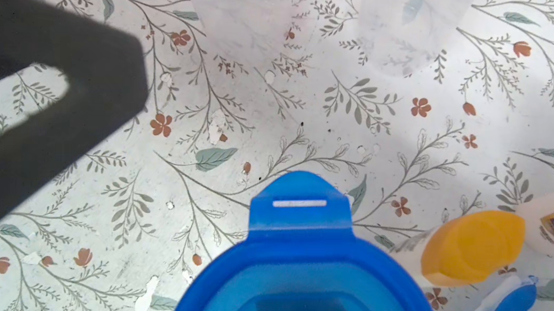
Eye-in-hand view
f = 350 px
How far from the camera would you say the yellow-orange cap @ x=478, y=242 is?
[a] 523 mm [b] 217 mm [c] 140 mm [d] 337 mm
[c] 140 mm
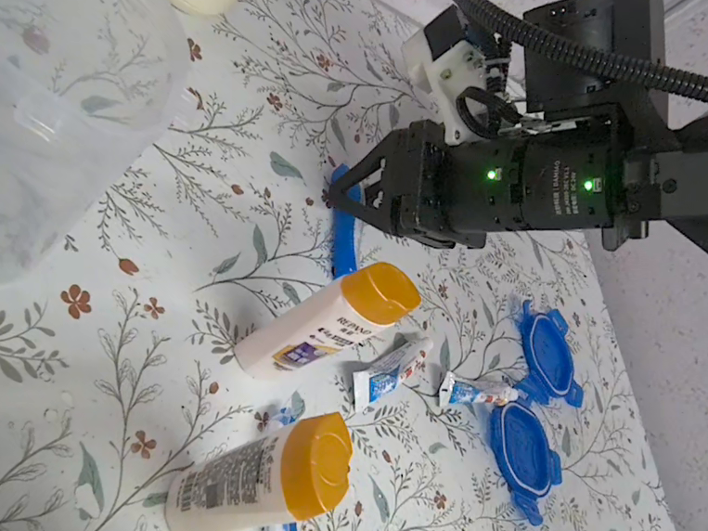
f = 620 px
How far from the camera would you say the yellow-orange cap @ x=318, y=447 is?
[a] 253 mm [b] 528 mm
[a] 253 mm
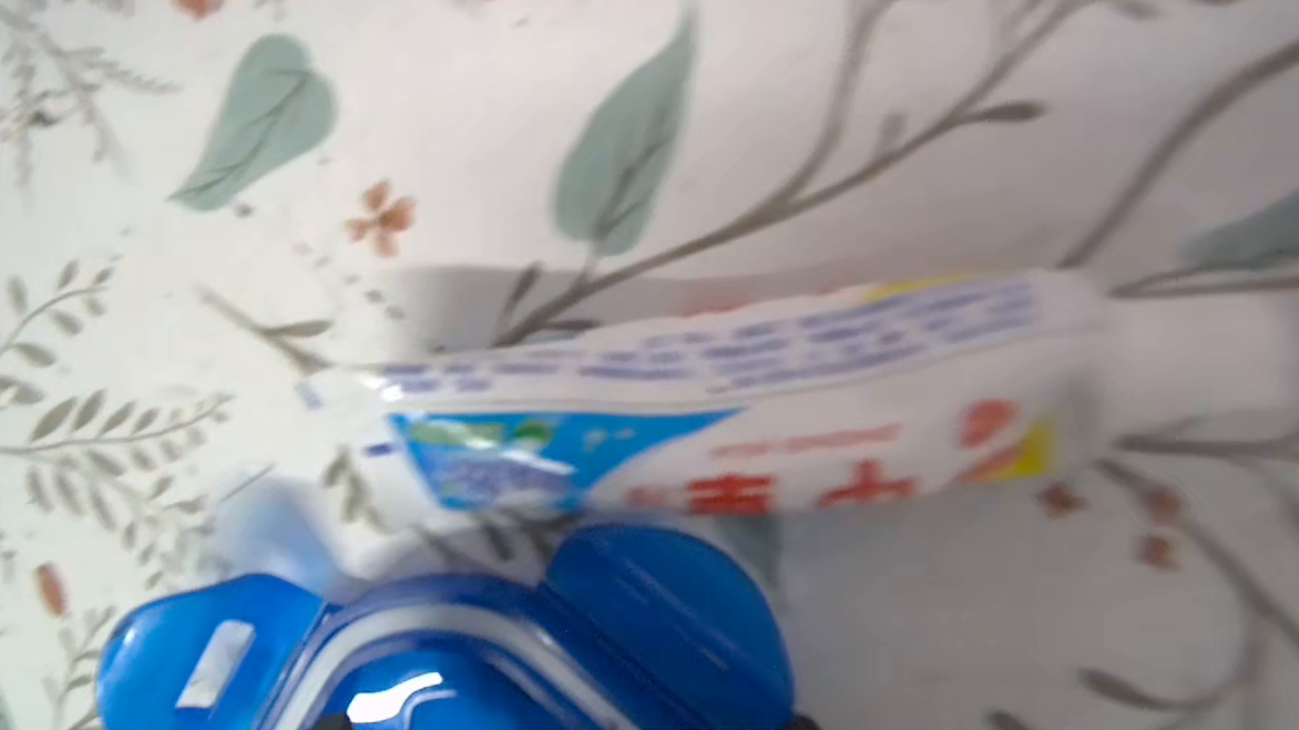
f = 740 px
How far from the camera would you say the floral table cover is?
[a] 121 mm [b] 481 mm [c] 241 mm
[a] 121 mm
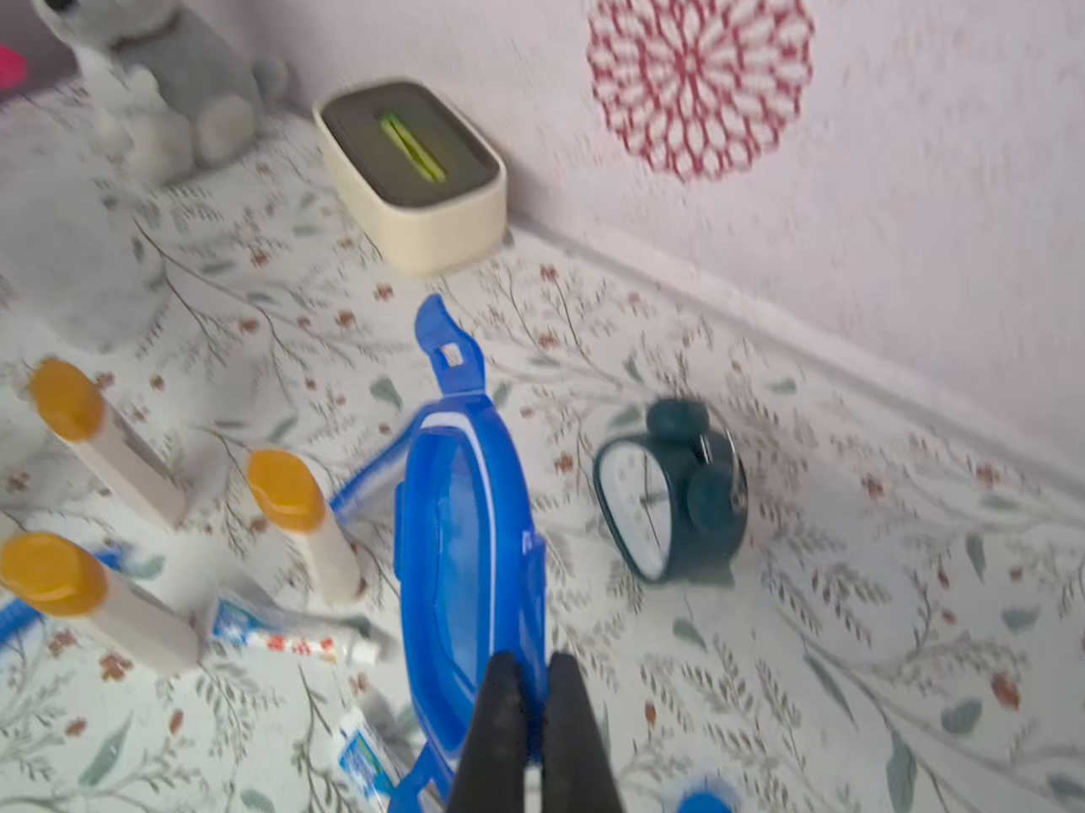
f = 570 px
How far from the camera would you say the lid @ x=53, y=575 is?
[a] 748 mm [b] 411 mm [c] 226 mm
[c] 226 mm
